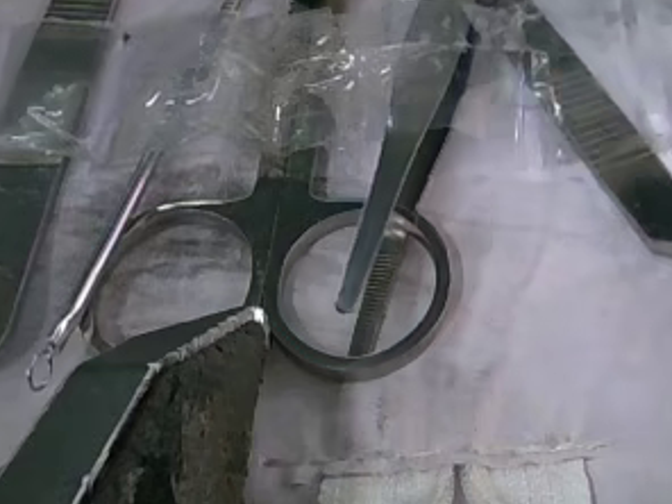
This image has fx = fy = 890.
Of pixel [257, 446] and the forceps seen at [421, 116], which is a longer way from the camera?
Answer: forceps seen at [421, 116]
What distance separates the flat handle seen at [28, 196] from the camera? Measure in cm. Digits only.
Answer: 12
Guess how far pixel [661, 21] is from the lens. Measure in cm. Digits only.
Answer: 14
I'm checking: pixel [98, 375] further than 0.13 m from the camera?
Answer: Nope
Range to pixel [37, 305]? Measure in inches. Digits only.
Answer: 4
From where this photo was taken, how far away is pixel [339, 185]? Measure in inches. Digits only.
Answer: 5
